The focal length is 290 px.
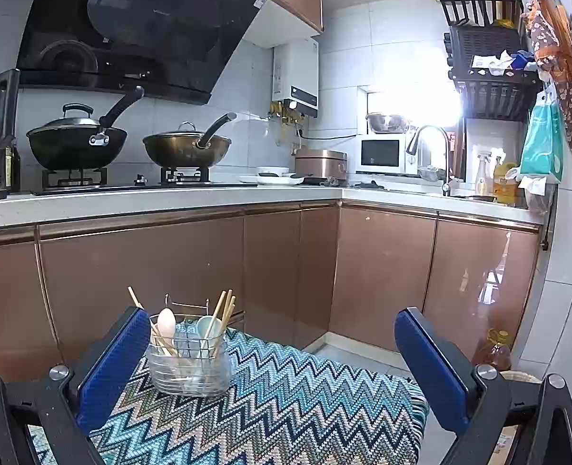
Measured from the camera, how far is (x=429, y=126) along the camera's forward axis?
52.31 inches

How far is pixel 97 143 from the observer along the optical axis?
24.05 inches

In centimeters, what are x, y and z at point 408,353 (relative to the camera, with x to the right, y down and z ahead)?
(4.9, 4.8, 10.3)

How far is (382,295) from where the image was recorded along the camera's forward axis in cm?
123.6

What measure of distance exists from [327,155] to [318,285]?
78.3cm

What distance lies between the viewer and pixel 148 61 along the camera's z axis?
86.4 cm

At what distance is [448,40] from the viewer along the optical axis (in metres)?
0.967

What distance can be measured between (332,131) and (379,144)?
357mm

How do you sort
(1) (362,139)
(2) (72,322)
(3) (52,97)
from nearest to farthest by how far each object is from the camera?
(2) (72,322), (3) (52,97), (1) (362,139)

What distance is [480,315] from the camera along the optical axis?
966mm

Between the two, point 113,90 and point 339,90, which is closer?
point 113,90

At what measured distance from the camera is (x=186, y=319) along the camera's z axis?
72.4 cm

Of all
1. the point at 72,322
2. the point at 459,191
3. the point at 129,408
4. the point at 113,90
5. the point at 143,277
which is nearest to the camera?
the point at 129,408

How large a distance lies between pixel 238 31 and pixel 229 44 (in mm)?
70

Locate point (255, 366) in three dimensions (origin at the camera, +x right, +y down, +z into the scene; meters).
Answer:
(-0.060, 0.276, 0.556)

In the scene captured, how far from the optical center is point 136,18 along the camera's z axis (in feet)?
2.145

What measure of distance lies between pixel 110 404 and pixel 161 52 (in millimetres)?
1106

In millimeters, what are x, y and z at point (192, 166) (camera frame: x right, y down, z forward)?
(-324, -228, 963)

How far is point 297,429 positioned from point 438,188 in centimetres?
149.3

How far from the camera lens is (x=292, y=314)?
114.3 cm

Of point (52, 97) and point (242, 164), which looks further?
point (242, 164)

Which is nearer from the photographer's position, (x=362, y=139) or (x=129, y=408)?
(x=129, y=408)

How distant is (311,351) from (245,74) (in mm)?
1519
